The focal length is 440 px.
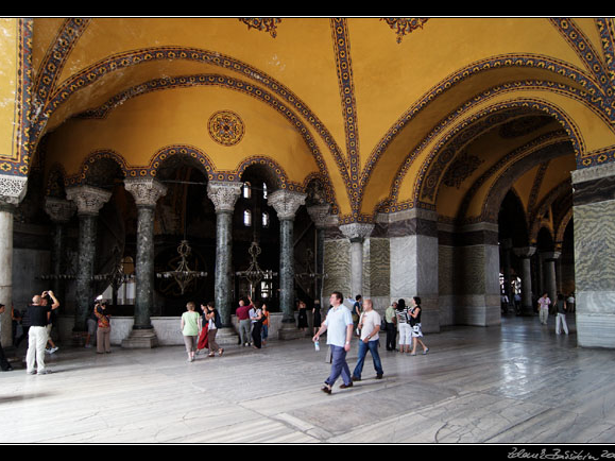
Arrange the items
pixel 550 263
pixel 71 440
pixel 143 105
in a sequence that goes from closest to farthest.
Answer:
pixel 71 440 < pixel 143 105 < pixel 550 263

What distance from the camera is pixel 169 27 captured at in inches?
348

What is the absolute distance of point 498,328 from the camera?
13.6 meters

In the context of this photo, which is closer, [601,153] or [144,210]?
[601,153]

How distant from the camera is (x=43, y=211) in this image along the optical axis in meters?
12.9

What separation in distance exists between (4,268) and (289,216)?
22.4 feet

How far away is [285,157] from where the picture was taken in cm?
1213

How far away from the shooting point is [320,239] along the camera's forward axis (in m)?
13.8

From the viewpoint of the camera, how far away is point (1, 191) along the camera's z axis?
708cm

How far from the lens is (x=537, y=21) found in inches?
315

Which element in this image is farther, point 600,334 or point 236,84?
point 236,84

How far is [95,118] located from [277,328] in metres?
7.01

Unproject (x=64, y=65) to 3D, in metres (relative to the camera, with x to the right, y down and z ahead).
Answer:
(-4.46, -3.03, 8.08)

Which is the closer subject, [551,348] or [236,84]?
[551,348]

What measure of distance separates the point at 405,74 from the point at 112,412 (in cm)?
901

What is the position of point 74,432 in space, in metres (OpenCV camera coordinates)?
(-2.13, 1.85, 4.03)

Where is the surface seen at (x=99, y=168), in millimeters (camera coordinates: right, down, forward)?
(-5215, -1557, 11038)

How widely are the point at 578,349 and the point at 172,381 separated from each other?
7571 millimetres

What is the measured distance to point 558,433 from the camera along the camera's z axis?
3.90m

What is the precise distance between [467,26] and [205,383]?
813cm

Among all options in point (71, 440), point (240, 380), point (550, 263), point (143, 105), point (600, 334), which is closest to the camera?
point (71, 440)

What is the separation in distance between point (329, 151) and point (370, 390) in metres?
7.78

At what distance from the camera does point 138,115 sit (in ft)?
35.3
